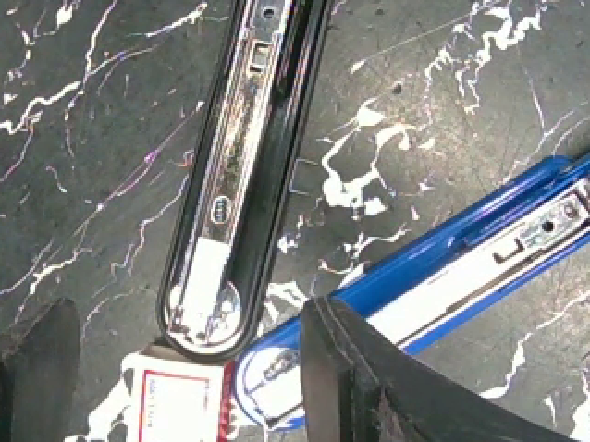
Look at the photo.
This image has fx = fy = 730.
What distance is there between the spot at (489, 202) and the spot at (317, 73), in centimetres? 8.1 cm
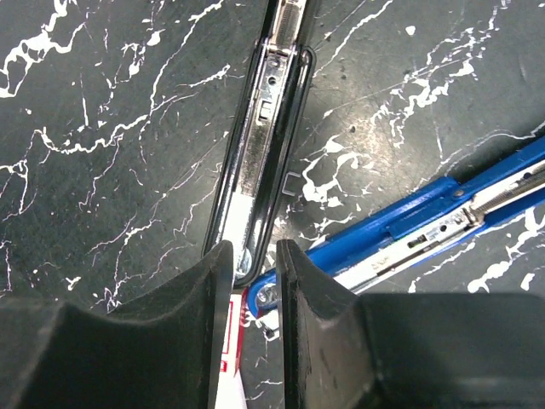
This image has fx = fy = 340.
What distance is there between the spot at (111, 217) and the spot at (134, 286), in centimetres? 5.4 cm
